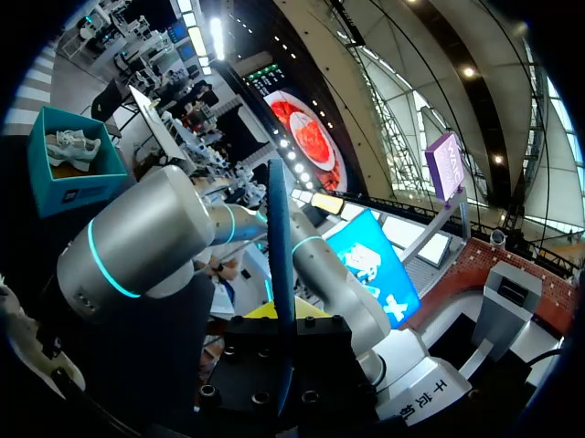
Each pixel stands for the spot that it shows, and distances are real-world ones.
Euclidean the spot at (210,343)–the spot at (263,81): 7.36 meters
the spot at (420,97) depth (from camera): 3.65 meters
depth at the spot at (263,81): 5.46 meters
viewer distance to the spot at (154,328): 0.41 meters
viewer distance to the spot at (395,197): 5.56 meters
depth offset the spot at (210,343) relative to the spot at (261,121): -4.55 meters
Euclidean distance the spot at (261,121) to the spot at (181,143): 4.48 meters
